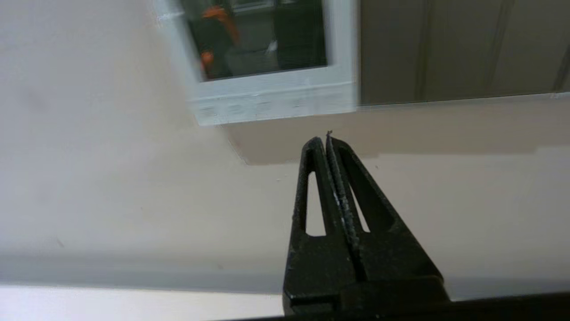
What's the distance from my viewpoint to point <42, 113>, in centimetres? about 18.2 cm
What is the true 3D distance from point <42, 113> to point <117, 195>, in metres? about 0.075 m
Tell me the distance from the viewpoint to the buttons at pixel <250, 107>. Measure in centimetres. about 14.2 cm
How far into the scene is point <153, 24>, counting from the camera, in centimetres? about 13.9 cm
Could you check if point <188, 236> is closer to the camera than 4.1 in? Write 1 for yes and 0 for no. 0
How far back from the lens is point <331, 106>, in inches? about 5.3 in
